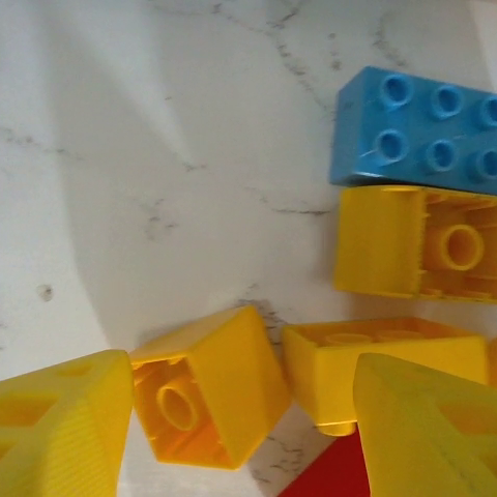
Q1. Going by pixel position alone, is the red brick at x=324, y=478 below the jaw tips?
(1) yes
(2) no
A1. 1

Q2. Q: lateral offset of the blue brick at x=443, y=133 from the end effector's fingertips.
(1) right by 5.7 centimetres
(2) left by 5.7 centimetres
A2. 1

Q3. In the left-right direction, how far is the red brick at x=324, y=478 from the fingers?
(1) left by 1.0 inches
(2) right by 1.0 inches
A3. 2

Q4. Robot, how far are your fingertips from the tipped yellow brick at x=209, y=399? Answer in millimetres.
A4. 10 millimetres

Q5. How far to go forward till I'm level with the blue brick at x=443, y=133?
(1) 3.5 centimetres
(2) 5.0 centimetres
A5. 2

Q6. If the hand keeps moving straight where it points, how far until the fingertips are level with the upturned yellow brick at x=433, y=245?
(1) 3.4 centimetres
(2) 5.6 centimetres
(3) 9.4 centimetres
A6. 1

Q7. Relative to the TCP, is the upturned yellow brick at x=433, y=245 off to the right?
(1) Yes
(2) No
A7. 1

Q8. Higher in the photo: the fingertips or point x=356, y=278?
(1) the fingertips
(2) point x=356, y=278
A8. 2

